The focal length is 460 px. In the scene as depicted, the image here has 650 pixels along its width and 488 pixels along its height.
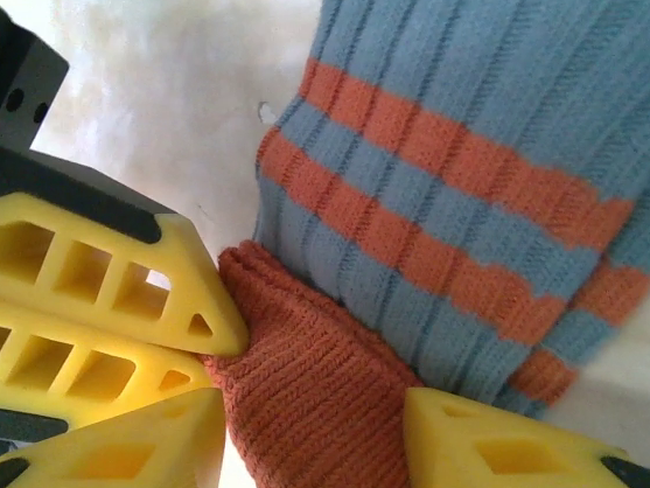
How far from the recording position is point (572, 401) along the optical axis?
0.090 metres

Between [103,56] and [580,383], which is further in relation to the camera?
[103,56]

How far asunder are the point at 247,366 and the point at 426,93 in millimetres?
70

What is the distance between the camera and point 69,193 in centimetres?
8.3

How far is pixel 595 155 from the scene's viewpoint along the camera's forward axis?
75mm

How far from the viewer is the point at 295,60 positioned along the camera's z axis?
121 mm

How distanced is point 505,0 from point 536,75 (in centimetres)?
1.5

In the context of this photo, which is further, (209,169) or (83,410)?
(209,169)

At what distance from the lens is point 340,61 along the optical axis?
10.4 centimetres

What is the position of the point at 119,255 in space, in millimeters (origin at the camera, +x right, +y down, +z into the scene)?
(-41, 2, 90)

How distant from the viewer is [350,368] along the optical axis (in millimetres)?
101

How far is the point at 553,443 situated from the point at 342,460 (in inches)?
1.58

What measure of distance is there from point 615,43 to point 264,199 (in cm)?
8.0

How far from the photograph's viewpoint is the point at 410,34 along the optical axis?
0.092 meters

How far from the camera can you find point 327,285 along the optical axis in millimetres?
109

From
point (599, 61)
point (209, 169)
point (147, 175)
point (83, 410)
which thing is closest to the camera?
point (599, 61)

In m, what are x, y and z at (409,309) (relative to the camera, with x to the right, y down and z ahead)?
(0.018, 0.014, 0.097)

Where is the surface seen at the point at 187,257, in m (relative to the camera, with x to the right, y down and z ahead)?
(-0.029, 0.003, 0.097)

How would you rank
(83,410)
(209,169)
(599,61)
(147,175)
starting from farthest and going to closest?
(147,175)
(209,169)
(83,410)
(599,61)

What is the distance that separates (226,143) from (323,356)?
0.248 ft

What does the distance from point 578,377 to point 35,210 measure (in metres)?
0.106

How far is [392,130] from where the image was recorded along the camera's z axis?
0.314 ft

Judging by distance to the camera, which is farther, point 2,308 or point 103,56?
point 103,56
